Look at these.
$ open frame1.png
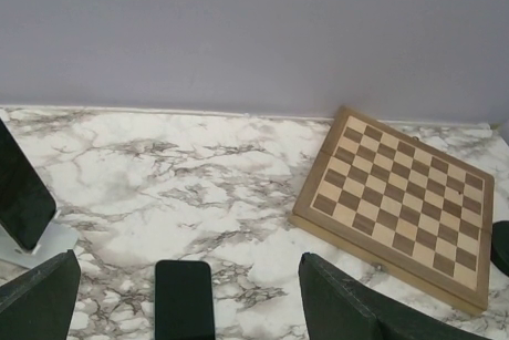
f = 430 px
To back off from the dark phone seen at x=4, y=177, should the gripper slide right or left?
Right

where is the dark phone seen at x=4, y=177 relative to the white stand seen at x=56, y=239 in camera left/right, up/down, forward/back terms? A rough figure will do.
Left by 0.02 m, up by 0.07 m and back by 0.10 m

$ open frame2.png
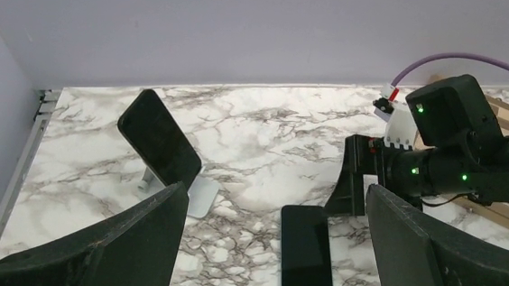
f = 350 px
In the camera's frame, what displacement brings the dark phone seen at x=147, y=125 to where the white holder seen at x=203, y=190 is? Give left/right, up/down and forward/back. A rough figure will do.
Right by 0.04 m, down by 0.09 m and forward by 0.11 m

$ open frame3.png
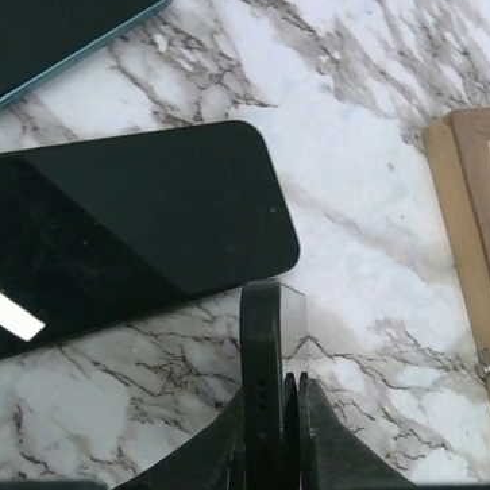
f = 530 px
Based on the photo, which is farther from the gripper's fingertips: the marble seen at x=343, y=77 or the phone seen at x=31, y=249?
The marble

